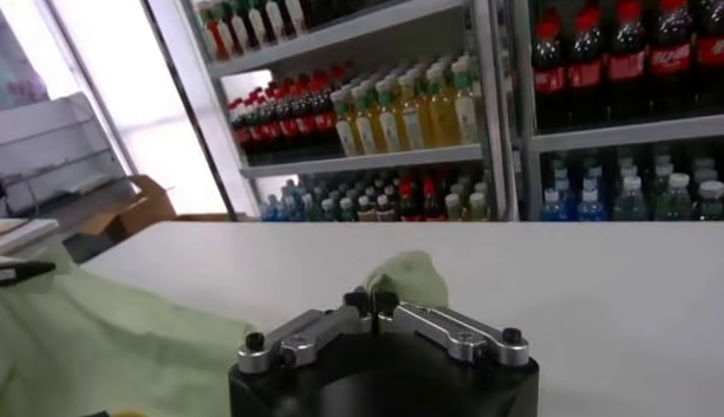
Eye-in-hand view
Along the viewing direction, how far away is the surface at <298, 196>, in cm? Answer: about 141.1cm
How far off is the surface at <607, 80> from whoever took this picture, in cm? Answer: about 80.9cm
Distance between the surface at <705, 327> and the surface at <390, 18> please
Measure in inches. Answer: about 34.4in
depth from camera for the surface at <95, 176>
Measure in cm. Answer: about 286.2cm
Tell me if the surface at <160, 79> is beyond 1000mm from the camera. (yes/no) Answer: yes
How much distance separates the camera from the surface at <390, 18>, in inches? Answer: about 36.8in
